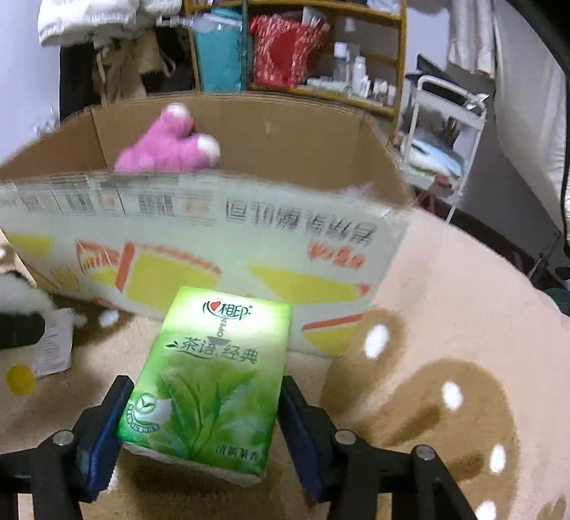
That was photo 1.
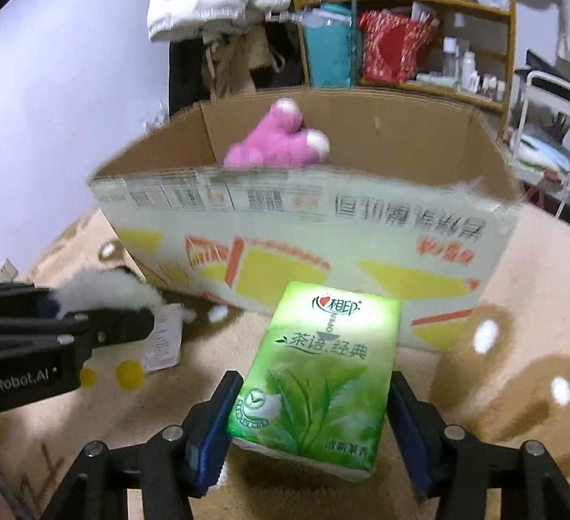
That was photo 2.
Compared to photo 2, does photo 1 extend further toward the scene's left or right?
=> Right.
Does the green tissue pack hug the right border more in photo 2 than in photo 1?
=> Yes.
